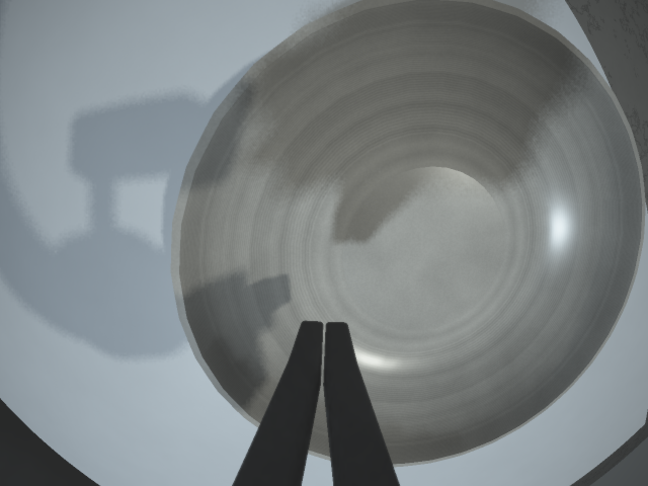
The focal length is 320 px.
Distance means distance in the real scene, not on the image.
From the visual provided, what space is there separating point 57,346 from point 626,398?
518mm

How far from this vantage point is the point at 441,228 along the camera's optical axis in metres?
0.133

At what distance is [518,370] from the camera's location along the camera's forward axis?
13.7 cm

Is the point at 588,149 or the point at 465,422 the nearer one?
the point at 588,149

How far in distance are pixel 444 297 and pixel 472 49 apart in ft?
0.356

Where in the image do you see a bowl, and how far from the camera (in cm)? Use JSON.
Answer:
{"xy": [413, 219], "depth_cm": 13.1}

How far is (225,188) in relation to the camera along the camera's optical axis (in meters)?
0.098

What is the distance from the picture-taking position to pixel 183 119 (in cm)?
12.0

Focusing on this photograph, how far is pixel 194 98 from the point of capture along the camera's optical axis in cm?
11.7

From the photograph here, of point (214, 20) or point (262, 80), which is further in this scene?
point (214, 20)

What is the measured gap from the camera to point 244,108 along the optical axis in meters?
0.081

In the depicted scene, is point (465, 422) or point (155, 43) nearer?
point (155, 43)

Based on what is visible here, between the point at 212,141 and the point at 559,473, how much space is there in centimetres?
46.6

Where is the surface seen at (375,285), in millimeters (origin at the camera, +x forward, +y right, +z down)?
(141, 23, 19)

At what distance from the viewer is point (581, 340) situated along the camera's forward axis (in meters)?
0.118

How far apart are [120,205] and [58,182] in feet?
0.150

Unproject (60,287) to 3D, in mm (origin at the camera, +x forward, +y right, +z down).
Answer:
(145, -159, 27)

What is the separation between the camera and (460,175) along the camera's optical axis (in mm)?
125
